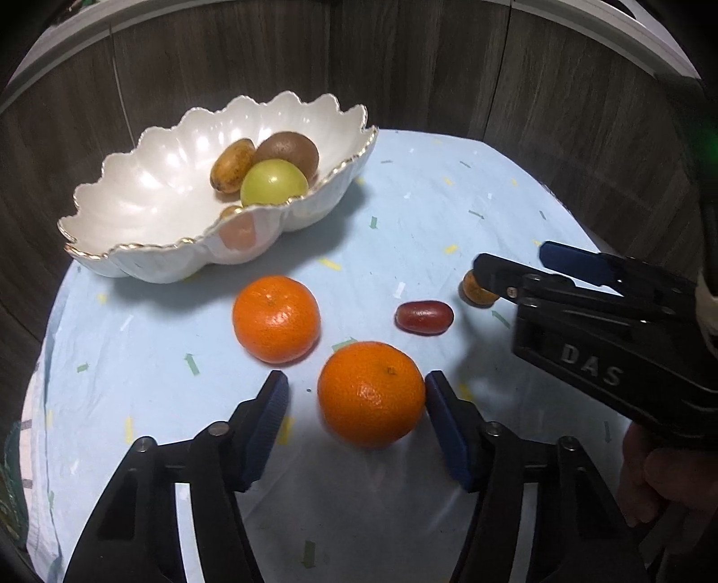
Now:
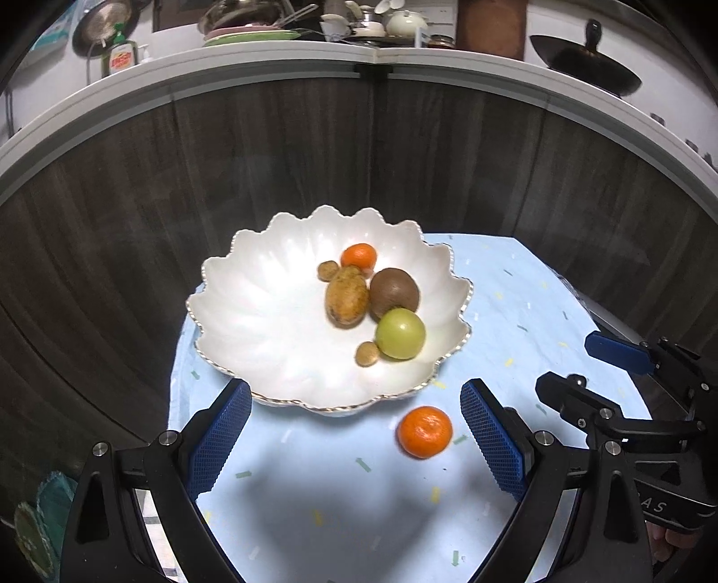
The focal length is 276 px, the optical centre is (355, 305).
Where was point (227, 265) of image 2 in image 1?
[129, 160]
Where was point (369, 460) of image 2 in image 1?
[200, 357]
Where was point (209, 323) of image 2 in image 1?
[91, 208]
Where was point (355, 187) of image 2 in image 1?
hidden
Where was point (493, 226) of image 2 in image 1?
[458, 133]
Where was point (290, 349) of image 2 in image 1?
[164, 230]
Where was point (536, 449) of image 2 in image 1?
on the gripper
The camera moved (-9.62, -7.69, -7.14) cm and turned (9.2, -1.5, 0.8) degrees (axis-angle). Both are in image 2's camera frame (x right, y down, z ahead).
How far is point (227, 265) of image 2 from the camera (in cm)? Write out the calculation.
In image 1: (129, 160)
Lens distortion: too large to triangulate
Depth ≈ 29.7 cm
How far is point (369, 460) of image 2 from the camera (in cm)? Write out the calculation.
In image 1: (200, 357)
Lens distortion: too large to triangulate
Depth ≈ 20.7 cm
